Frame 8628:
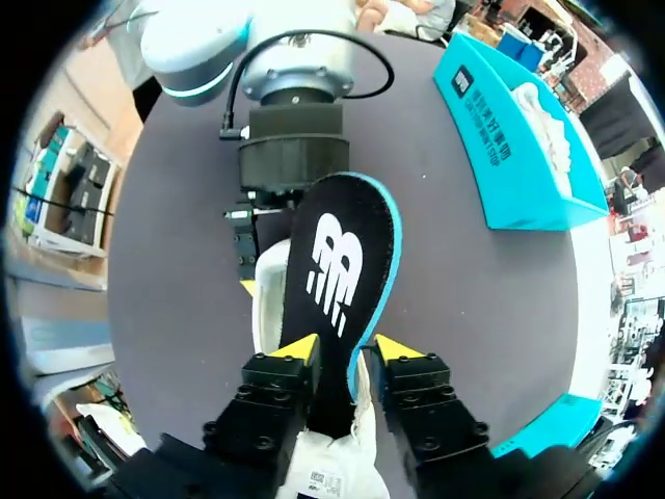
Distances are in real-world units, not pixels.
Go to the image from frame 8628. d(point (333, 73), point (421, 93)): 0.310 m
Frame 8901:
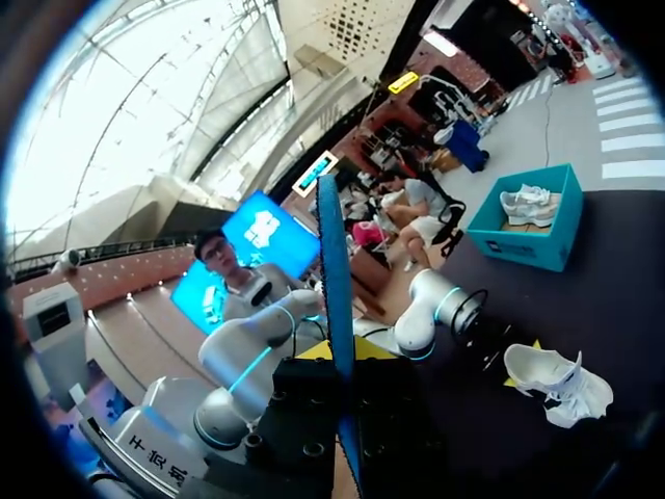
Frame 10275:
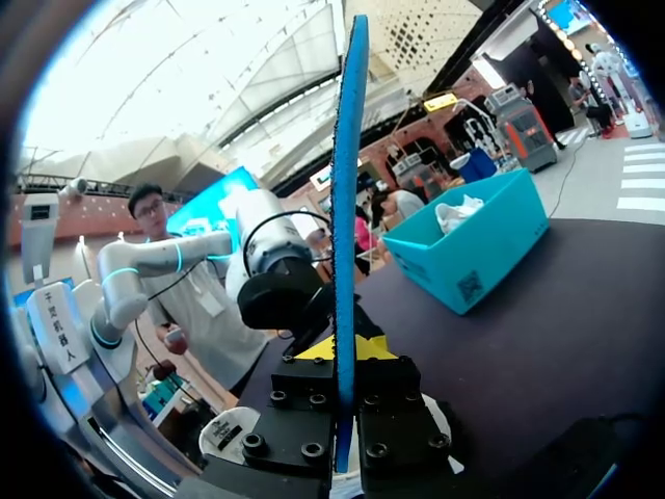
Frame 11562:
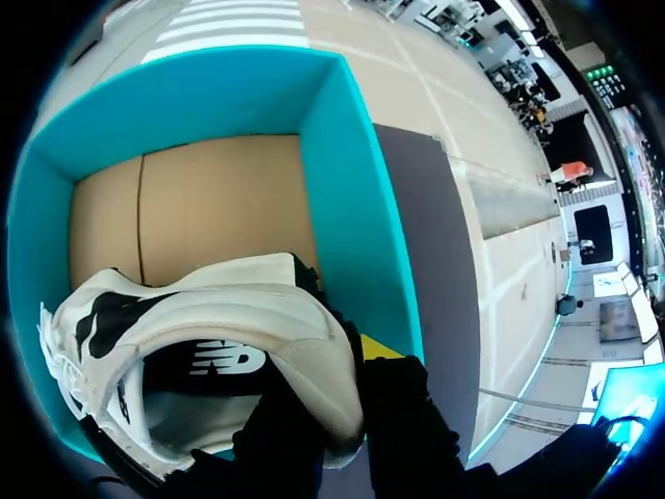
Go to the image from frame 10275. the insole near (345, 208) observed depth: 0.062 m
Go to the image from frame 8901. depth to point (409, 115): 5.465 m
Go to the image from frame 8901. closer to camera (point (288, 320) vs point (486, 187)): point (288, 320)
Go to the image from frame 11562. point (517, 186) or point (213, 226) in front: point (213, 226)
